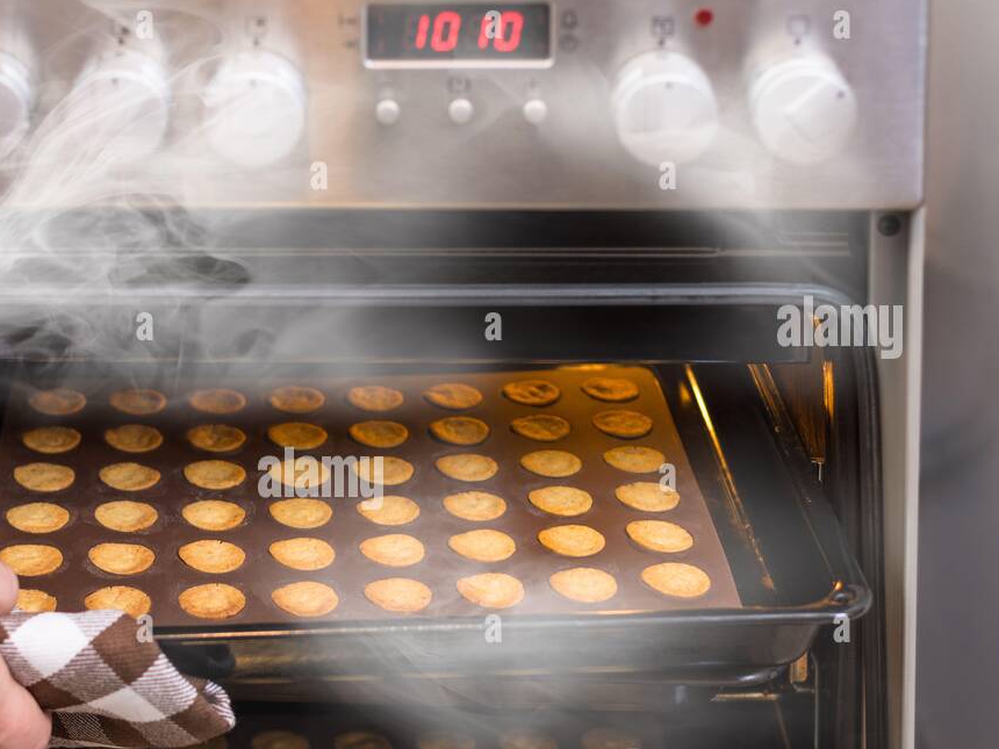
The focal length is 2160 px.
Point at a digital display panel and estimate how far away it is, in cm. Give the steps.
Location: (460, 33)
Edges: (367, 33), (551, 31)
Apparent size = √((551 - 367)² + (33 - 31)²) = 184 px
Physical size ≈ 8.4 cm
Depth = focal length · physical size / apparent size = 2160 · 8.4 / 184 = 98.6 cm
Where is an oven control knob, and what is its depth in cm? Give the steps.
Location: (663, 108)
Edges: (641, 53), (687, 161)
Apparent size = √((687 - 641)² + (161 - 53)²) = 117 px
Physical size ≈ 5.3 cm
Depth = focal length · physical size / apparent size = 2160 · 5.3 / 117 = 97.8 cm
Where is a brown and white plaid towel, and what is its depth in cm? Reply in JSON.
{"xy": [38, 657], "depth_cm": 97.2}
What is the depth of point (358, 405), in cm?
123.1
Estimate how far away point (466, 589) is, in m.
1.095
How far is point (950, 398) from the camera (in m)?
1.348
